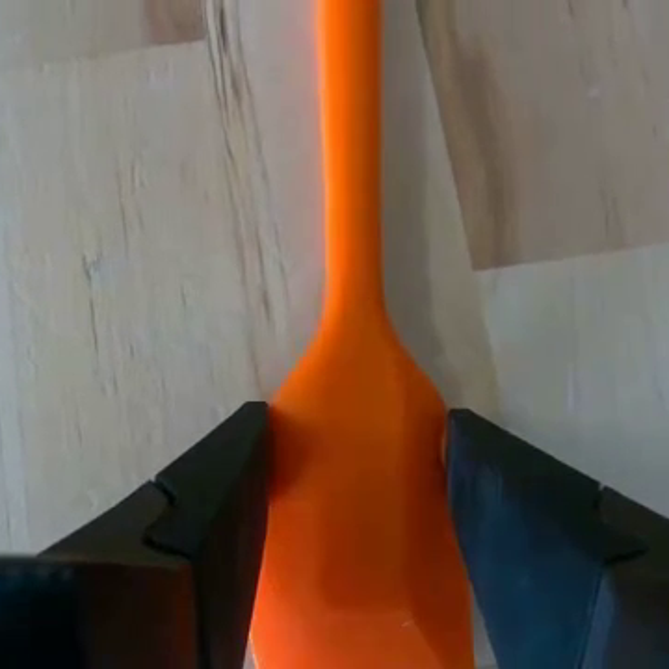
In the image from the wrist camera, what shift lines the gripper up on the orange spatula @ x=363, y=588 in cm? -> 0.0 right / 1.6 down
